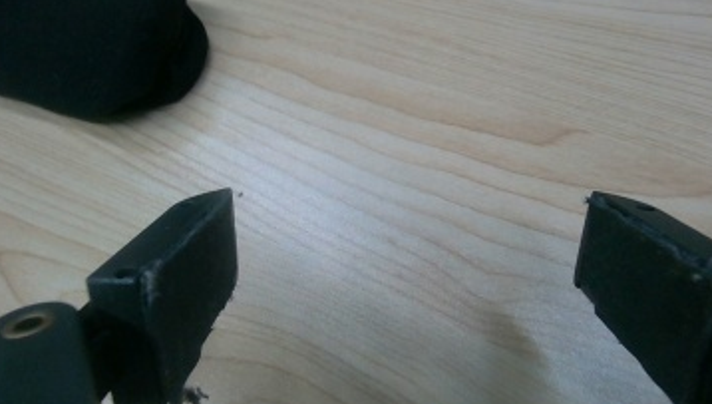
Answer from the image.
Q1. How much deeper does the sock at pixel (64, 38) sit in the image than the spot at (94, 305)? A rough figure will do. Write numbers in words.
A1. thirteen centimetres

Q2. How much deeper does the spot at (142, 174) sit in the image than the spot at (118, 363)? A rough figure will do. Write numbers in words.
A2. nine centimetres

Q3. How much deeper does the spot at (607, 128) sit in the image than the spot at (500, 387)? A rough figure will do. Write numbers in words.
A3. four centimetres

